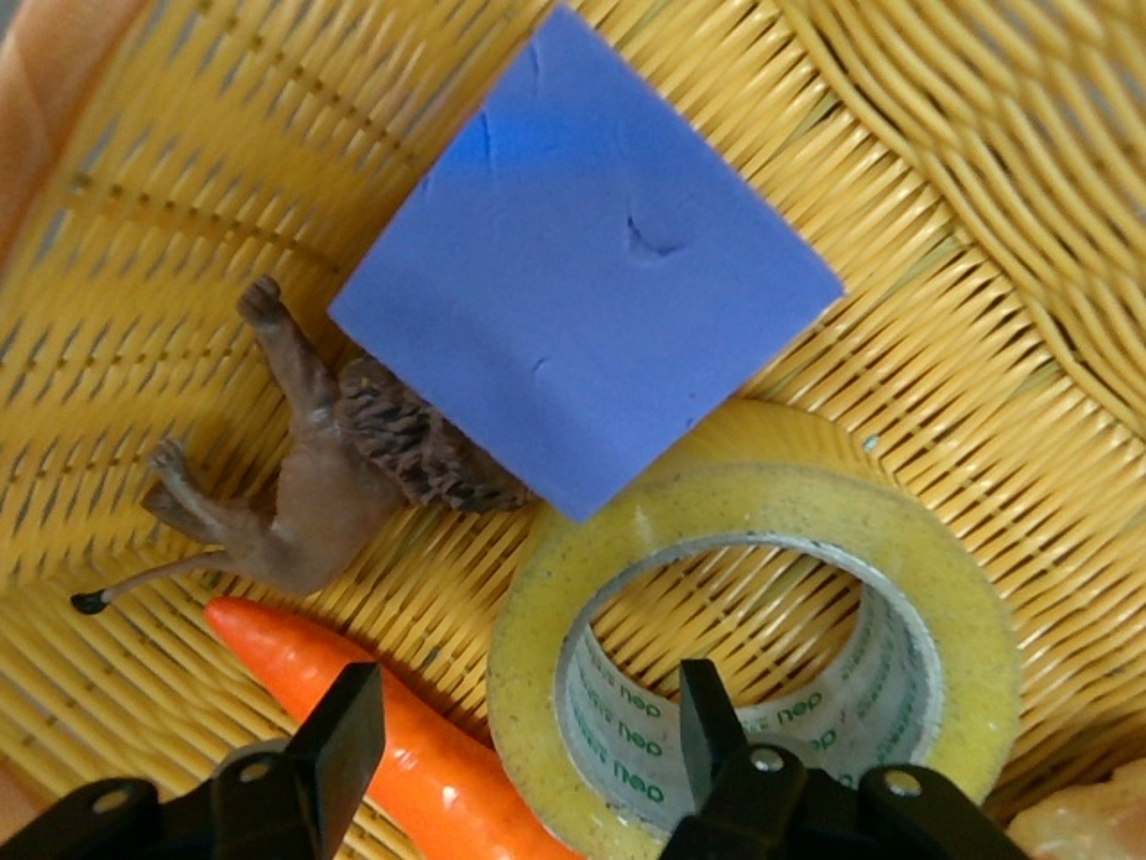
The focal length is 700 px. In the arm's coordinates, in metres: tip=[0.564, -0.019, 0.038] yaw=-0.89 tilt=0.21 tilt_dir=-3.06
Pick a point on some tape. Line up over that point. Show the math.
Tape: at (921, 685)
Spot straight below the gripper: (531, 685)
Error right in the image ≈ 0.082 m
Error up in the image ≈ 0.014 m
Image right, in the arm's axes = (cos(yaw), sin(yaw)) = (cos(-0.89), sin(-0.89)) = (0.629, -0.777)
Image up, in the arm's axes = (-sin(yaw), cos(yaw)) = (0.777, 0.629)
Move = error right · image right + error up · image up = 0.082 · (0.629, -0.777) + 0.014 · (0.777, 0.629) = (0.062, -0.055) m
Goal = tip + move = (0.564, -0.019) + (0.062, -0.055) = (0.626, -0.074) m
Distance to move = √(0.062² + (-0.055)²) = 0.083 m
Already lined up (within 0.02 m)? 0.083 ≥ 0.02, so no
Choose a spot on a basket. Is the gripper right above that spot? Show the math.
Basket: at (953, 147)
Spot straight below the gripper: (531, 685)
Error right in the image ≈ 0.084 m
Error up in the image ≈ 0.118 m
Image right, in the arm's axes = (cos(yaw), sin(yaw)) = (cos(-0.89), sin(-0.89)) = (0.629, -0.777)
Image up, in the arm's axes = (-sin(yaw), cos(yaw)) = (0.777, 0.629)
Move = error right · image right + error up · image up = 0.084 · (0.629, -0.777) + 0.118 · (0.777, 0.629) = (0.145, 0.009) m
Goal = tip + move = (0.564, -0.019) + (0.145, 0.009) = (0.709, -0.010) m
Distance to move = √(0.145² + 0.009²) = 0.145 m
Lined up (within 0.02 m)? 0.145 ≥ 0.02, so no
